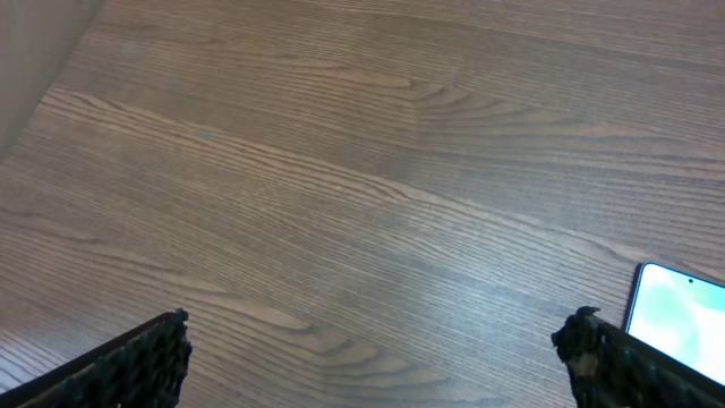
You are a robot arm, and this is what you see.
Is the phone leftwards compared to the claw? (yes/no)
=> no
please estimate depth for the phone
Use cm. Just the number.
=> 31.0
